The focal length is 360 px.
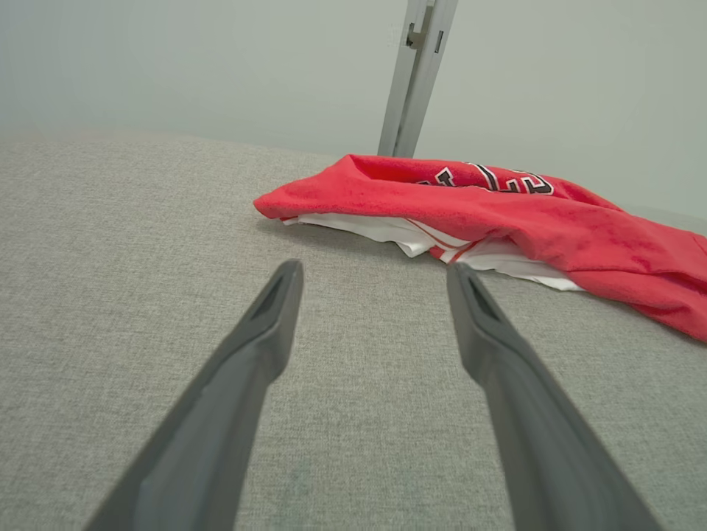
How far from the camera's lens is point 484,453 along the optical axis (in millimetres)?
177

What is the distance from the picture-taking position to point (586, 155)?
0.766m

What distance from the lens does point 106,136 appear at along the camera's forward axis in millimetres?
369

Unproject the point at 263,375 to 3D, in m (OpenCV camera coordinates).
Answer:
(-0.020, 0.024, 0.079)

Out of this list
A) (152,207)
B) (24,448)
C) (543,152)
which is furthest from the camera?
(543,152)

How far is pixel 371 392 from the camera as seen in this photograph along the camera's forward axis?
0.623 ft

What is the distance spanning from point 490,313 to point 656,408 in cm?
21.2

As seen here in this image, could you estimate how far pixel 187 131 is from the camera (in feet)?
2.203

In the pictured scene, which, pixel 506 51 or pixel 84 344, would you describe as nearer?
pixel 84 344

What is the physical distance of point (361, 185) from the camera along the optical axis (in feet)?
0.813

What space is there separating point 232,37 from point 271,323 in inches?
25.90

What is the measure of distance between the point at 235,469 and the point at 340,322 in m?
0.153

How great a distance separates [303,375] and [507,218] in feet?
0.566

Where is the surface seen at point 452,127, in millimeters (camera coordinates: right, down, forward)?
(199, -278, 704)

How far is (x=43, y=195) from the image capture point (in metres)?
0.267

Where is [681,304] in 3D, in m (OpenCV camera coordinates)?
(0.245, 0.029, 0.253)

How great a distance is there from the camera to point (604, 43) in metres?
0.620

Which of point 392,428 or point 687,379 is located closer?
point 392,428

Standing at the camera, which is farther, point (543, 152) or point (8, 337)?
point (543, 152)

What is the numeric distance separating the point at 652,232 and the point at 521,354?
1.014 ft

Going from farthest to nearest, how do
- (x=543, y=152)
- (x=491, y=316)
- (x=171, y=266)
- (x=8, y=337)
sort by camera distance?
(x=543, y=152) > (x=171, y=266) > (x=8, y=337) > (x=491, y=316)

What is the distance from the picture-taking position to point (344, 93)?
25.54 inches

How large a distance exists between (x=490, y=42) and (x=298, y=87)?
35.1 cm
